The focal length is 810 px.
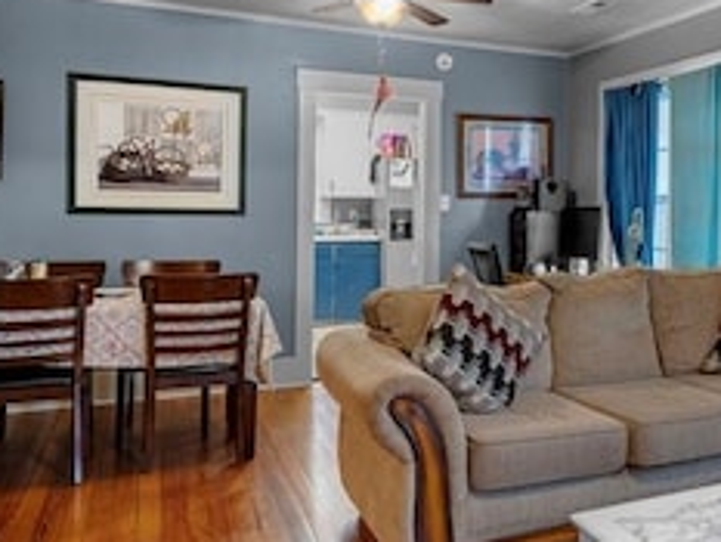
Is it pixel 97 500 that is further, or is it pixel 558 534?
pixel 97 500

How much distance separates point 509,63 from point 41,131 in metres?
3.15

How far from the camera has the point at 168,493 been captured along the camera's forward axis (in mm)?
4011

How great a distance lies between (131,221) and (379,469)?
3.43m

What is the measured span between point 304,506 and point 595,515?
1.70m

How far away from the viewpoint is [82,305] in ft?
13.8

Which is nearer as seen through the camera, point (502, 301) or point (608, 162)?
point (502, 301)

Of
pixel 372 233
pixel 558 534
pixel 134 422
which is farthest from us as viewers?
pixel 372 233

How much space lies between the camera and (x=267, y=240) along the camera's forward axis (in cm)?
607

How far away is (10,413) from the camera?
18.4 ft

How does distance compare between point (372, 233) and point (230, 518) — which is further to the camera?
point (372, 233)

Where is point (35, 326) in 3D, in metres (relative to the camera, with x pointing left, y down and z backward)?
(1.31, 0.22, -4.15)

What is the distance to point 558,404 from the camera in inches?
125

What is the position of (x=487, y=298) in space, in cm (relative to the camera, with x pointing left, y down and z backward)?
(-53, 11, -324)

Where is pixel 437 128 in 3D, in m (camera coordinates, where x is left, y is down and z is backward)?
(-0.64, -1.09, -6.23)

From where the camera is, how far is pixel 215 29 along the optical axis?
5870 millimetres

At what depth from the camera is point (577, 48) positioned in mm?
6099

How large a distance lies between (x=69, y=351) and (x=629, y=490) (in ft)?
8.55

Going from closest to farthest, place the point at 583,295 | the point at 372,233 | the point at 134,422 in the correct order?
the point at 583,295 → the point at 134,422 → the point at 372,233

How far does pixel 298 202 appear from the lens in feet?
19.9

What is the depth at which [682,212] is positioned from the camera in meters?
4.82

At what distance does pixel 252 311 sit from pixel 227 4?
233cm

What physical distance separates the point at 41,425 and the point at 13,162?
5.24 ft
